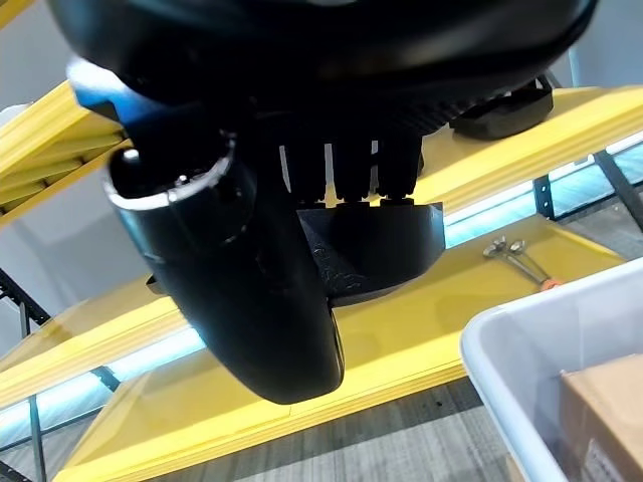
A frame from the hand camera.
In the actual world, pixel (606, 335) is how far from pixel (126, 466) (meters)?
approximately 1.003 meters
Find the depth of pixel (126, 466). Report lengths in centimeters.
approximately 74.6 centimeters
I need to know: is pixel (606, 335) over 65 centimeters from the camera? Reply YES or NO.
NO
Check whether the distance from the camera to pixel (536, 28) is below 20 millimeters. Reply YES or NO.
NO
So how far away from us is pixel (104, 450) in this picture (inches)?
approximately 32.6 inches
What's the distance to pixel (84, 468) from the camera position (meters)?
approximately 0.802 meters
